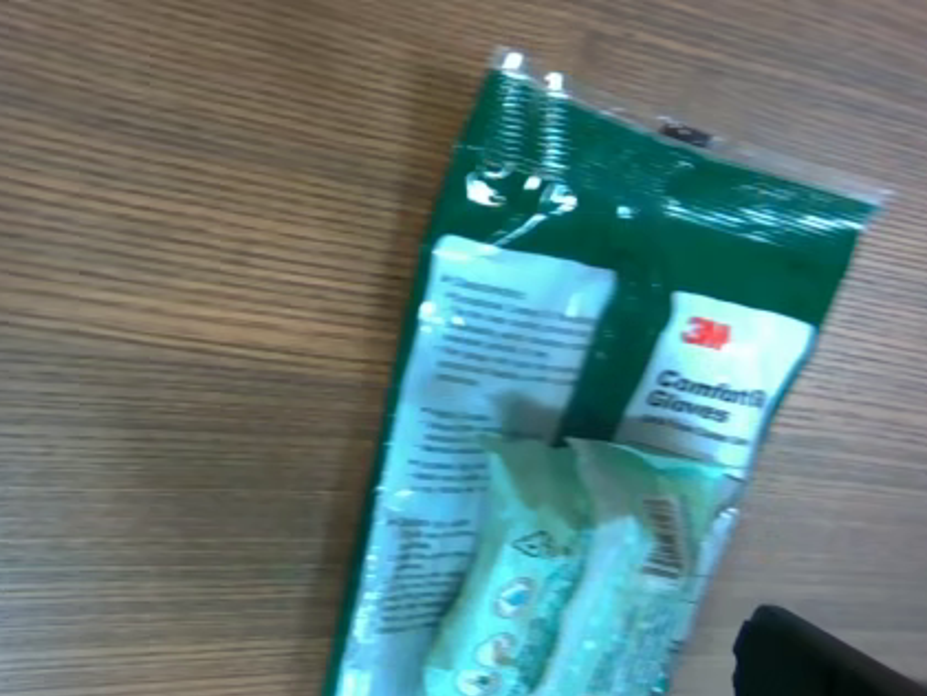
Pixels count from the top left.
- Is the barcode closest to the left or right edge of the photo?
a) left
b) right
- b
- Is the strip of image to the left of the barcode wider than the strip to its right?
a) yes
b) no
- a
- Taking error as where the robot ended minus where it should be, in image x increasing rightward: if it should be at the package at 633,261 but ended at the pale green packet at 485,661, is the error negative or positive?
a) positive
b) negative
- b
- To bring the package into the middle of the view after focusing on the pale green packet at 485,661, should I tell the operator to pan right or left?
a) right
b) left
- a
- In a y-up frame laid over the photo, is the y component of the offset vector from the barcode toward the pale green packet at 485,661 negative or positive?
a) negative
b) positive
- a
